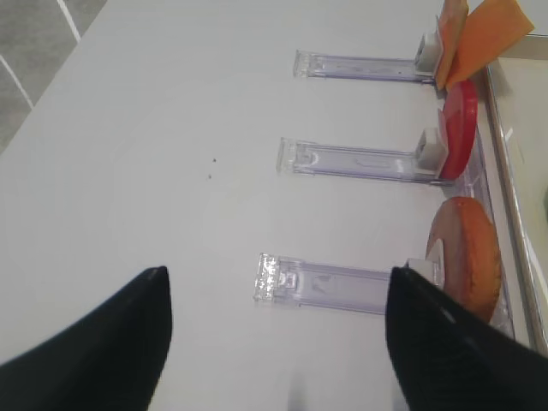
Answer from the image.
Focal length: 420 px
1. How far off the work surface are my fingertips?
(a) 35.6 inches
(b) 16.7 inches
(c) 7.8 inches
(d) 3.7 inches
c
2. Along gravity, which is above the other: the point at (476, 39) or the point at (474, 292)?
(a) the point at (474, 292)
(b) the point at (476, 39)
a
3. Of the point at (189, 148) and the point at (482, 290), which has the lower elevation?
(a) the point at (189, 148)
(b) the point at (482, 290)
a
